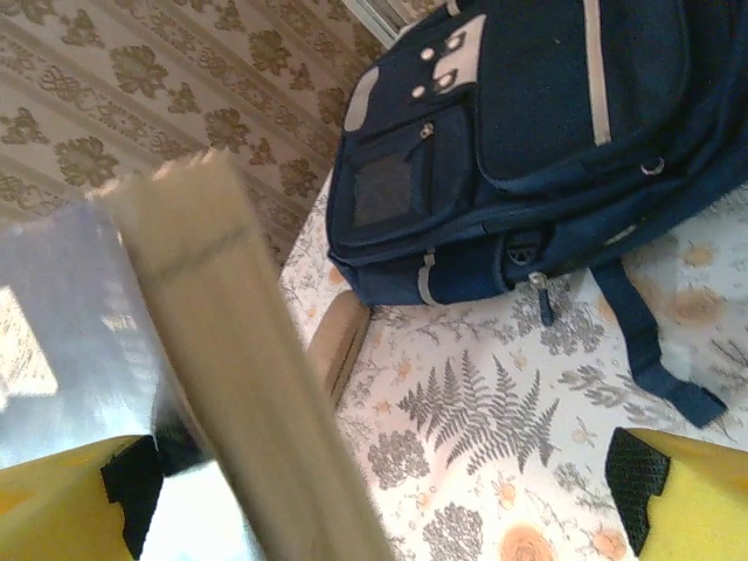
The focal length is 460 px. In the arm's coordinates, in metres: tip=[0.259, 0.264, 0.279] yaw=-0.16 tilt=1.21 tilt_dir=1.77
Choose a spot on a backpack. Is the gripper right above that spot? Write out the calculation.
Backpack: pixel (526, 139)
Spot straight below the gripper: (707, 547)
Gap right in the picture ≈ -0.002 m
Gap up in the picture ≈ 0.278 m
Picture right, in the arm's axes = (cos(yaw), sin(yaw)) = (cos(-0.16), sin(-0.16)) = (0.987, -0.159)
Picture up, in the arm's axes = (-sin(yaw), cos(yaw)) = (0.159, 0.987)
Move = gap right × picture right + gap up × picture up = -0.002 × (0.987, -0.159) + 0.278 × (0.159, 0.987) = (0.042, 0.275) m
Goal = tip + move = (0.259, 0.264) + (0.042, 0.275) = (0.301, 0.539) m
Length of the move = √(0.042² + 0.275²) = 0.278 m
Lined up (within 0.02 m)? 0.278 ≥ 0.02, so no
